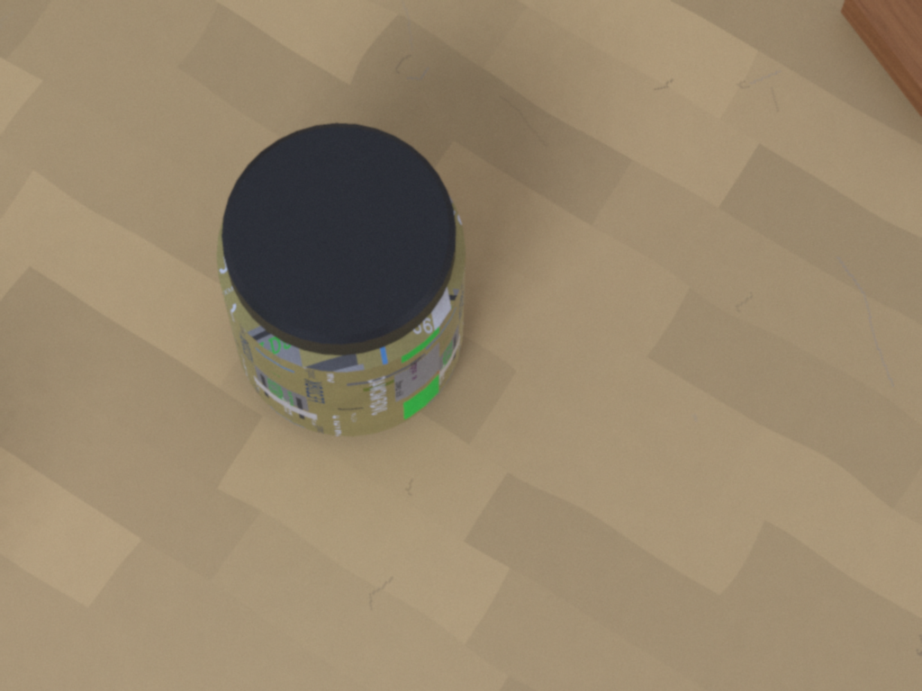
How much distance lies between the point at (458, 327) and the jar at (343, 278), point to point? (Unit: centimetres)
6.7 centimeters
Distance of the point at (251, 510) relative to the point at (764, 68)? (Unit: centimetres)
22.3 centimeters
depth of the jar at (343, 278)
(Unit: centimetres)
74.5 centimeters
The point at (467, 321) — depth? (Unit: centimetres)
84.5 centimeters
